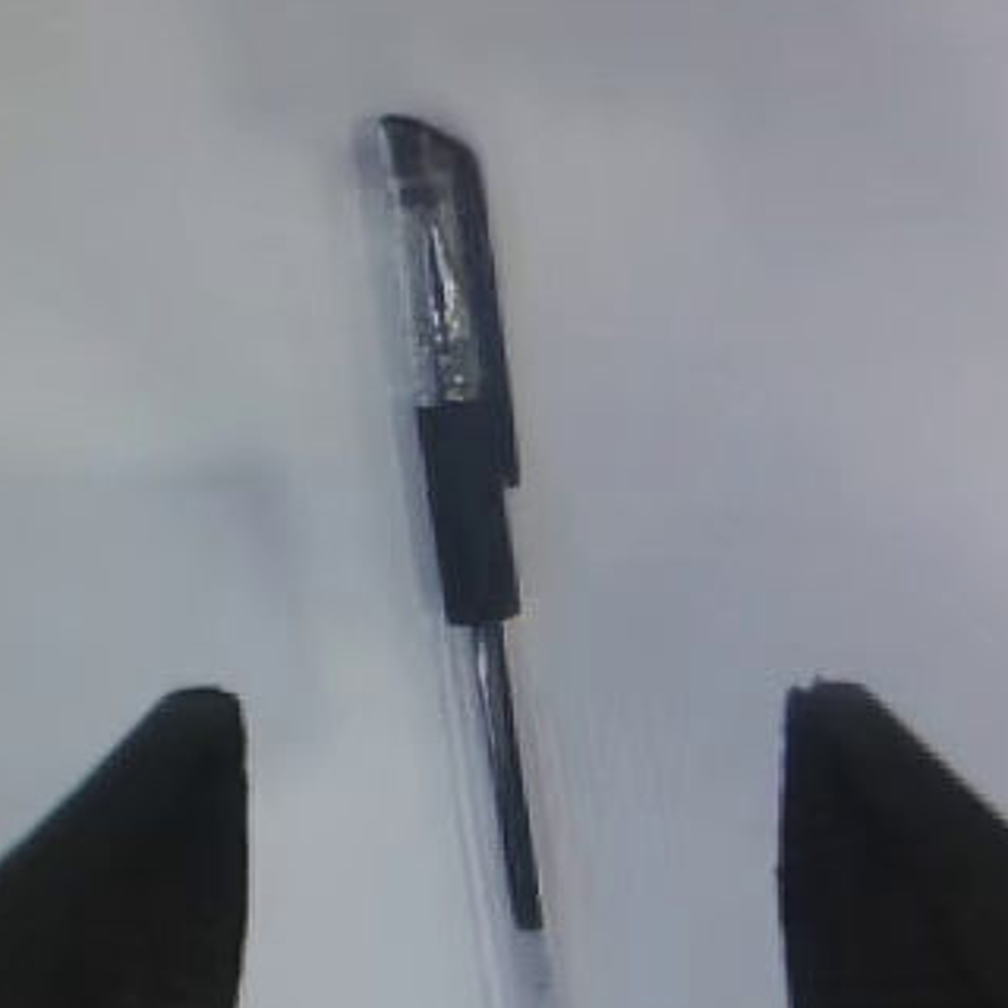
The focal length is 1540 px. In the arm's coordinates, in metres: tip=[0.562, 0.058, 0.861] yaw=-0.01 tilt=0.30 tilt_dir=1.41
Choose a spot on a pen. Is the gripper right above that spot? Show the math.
Pen: at (461, 505)
Where the gripper would land: (480, 590)
Error right in the picture ~ -0.002 m
Error up in the picture ~ 0.011 m
Picture right, in the arm's axes = (cos(yaw), sin(yaw)) = (cos(-0.01), sin(-0.01)) = (1.000, -0.010)
Picture up, in the arm's axes = (-sin(yaw), cos(yaw)) = (0.010, 1.000)
Move = error right * picture right + error up * picture up = -0.002 * (1.000, -0.010) + 0.011 * (0.010, 1.000) = (-0.002, 0.011) m
Target = tip + move = (0.562, 0.058) + (-0.002, 0.011) = (0.560, 0.069) m
Length of the move = sqrt((-0.002)**2 + 0.011**2) = 0.011 m
Lined up (within 0.02 m)? 0.011 < 0.02, so yes
